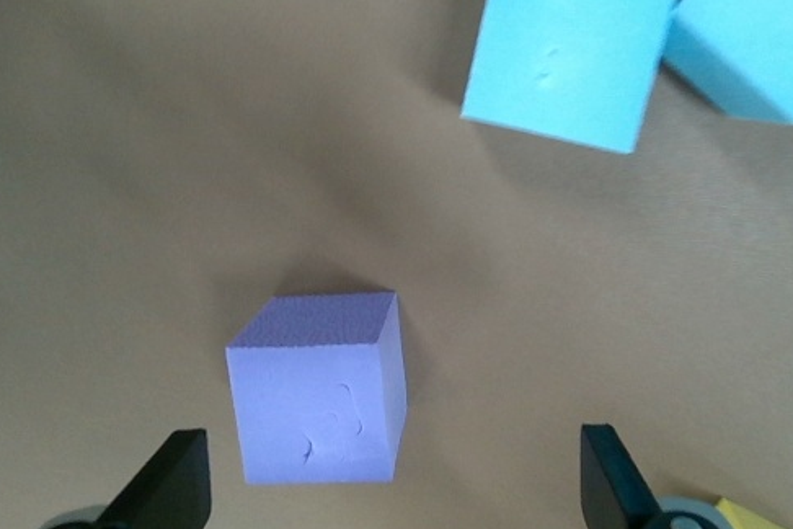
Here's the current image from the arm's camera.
If a person has spotted the blue block at [575, 26], is looking leftward in the picture the right advice for finding the placed blue foam cube at [318, 384]? Format: JSON
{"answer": "yes"}
Which way would you flick the blue block at [575, 26], left or right from the camera's view, to shrink its gap to the placed blue foam cube at [318, 384]? Format: JSON
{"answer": "left"}
